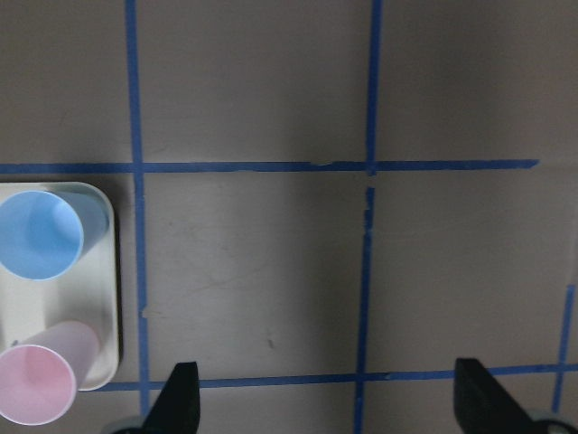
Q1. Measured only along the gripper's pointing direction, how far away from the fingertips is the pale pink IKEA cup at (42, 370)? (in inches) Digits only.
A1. 10.0

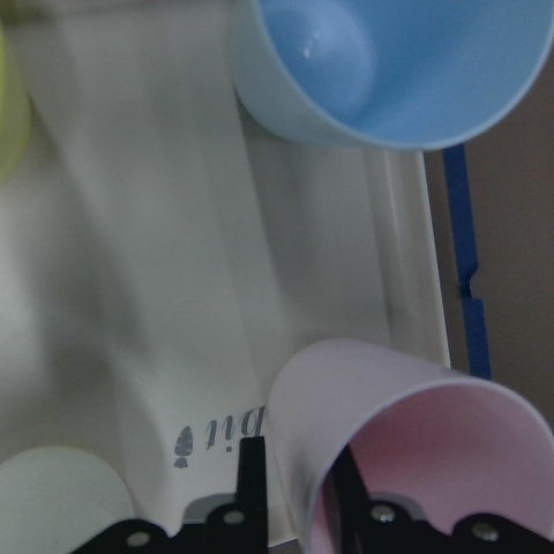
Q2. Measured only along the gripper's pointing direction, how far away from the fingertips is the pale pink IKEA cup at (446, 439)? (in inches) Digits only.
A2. 0.9

